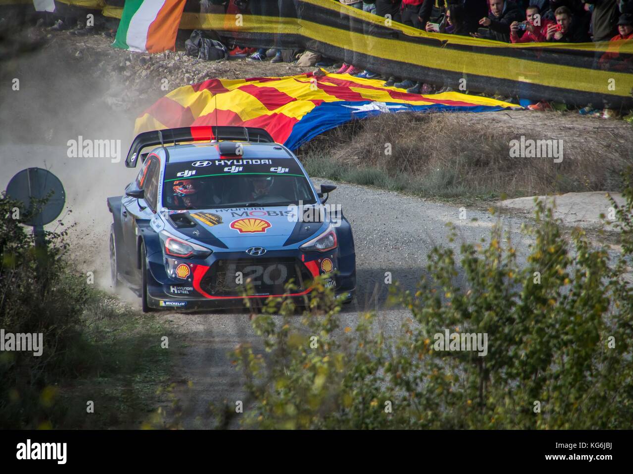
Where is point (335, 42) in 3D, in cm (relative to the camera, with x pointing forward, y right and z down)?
(2158, 57, -577)

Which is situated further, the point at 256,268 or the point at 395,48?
the point at 395,48

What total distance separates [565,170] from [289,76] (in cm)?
1044

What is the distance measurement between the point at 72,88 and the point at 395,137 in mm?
15113

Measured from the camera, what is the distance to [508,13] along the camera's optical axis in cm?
1776

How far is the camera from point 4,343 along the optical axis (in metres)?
5.73

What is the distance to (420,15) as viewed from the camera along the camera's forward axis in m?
19.1

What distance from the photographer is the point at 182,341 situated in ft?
23.1

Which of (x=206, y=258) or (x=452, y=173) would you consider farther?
(x=452, y=173)

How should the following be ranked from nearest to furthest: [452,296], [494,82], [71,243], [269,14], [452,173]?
[452,296] → [71,243] → [452,173] → [494,82] → [269,14]

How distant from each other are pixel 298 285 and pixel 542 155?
337 inches

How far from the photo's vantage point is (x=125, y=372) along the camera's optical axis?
20.4ft

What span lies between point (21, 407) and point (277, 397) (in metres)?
2.09

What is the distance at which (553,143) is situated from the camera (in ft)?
47.1

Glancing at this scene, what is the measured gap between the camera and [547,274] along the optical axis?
4.27m

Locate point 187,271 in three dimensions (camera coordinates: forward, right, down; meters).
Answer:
(7.41, -1.31, 0.36)

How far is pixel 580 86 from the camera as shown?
16.3 metres

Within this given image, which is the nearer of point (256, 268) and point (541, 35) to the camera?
point (256, 268)

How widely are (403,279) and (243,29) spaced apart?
17395mm

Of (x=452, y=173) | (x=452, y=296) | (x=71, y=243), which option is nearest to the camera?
(x=452, y=296)

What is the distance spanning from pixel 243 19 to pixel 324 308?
21.2 metres

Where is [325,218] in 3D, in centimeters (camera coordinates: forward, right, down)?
(813, 11, -21)

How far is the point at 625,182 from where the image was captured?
5437mm
